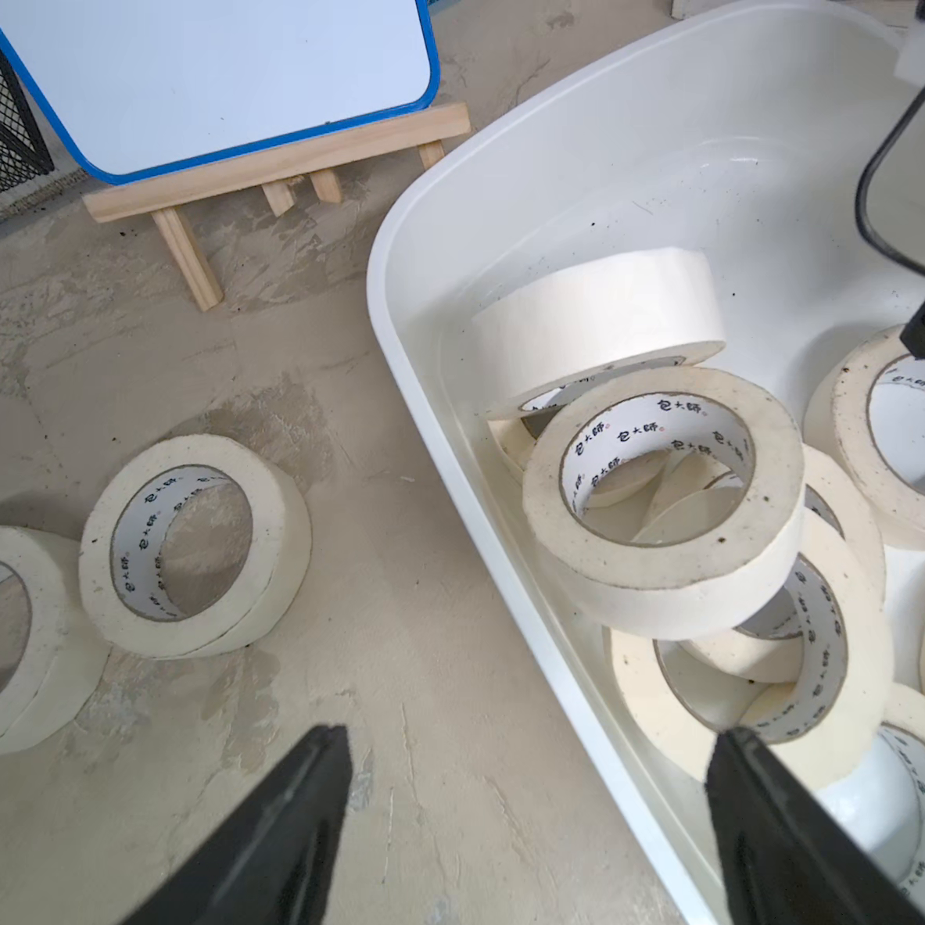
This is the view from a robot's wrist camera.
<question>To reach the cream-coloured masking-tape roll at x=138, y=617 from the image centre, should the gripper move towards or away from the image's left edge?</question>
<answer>towards</answer>
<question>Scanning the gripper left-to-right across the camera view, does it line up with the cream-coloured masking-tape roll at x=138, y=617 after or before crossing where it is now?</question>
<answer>before</answer>
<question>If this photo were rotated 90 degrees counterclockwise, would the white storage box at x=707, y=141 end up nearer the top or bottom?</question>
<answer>top</answer>
